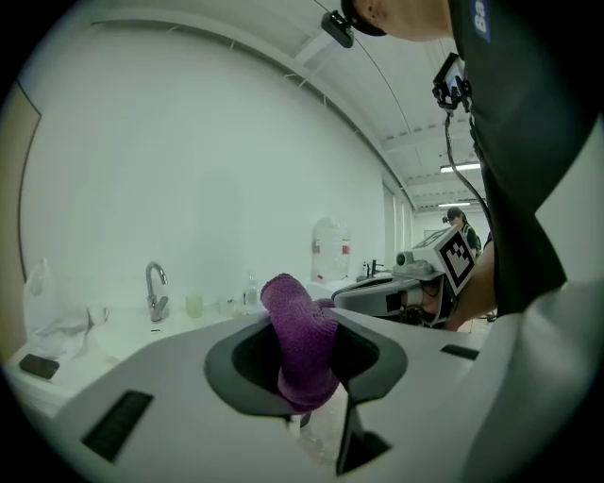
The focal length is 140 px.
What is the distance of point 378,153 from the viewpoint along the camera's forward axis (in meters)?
2.02

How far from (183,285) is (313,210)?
0.97 meters

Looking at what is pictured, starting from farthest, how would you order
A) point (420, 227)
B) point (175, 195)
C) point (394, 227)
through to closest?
point (420, 227), point (394, 227), point (175, 195)

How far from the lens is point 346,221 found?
1421mm

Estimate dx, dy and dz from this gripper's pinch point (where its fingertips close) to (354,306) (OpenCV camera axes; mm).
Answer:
(49, 18, 33)

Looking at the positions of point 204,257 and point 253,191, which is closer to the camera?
point 204,257

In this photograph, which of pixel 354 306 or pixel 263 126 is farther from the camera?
pixel 263 126

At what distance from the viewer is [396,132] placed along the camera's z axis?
1.67 m

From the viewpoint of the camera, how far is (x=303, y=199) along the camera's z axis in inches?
40.68

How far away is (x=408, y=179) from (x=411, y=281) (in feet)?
14.32

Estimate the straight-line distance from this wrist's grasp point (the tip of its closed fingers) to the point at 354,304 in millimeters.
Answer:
61

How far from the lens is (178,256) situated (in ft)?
1.74

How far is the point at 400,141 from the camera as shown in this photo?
1.74m

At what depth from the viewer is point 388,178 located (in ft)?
8.96

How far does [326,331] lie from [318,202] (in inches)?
44.85

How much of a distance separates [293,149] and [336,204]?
2.032 feet

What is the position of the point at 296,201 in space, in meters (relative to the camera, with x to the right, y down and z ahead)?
(-0.039, -0.285, 0.993)

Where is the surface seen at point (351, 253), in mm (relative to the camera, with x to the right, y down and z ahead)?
(533, 131, 1491)

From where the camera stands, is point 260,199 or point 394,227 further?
point 394,227

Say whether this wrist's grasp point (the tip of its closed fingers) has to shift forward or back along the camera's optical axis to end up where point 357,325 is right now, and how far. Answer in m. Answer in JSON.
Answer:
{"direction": "back", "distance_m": 0.036}

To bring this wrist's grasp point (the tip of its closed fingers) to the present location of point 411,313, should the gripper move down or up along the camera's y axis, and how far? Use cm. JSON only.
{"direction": "down", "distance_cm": 2.8}

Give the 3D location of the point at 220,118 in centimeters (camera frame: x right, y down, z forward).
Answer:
(-48.1, -72.4, 61.0)

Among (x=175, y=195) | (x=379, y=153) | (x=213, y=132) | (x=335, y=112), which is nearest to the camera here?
(x=175, y=195)

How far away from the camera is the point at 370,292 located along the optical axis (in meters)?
0.14

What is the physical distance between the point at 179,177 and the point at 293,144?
0.81m

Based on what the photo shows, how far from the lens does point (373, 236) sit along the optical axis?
74.55 inches

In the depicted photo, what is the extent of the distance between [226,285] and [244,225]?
0.34 meters
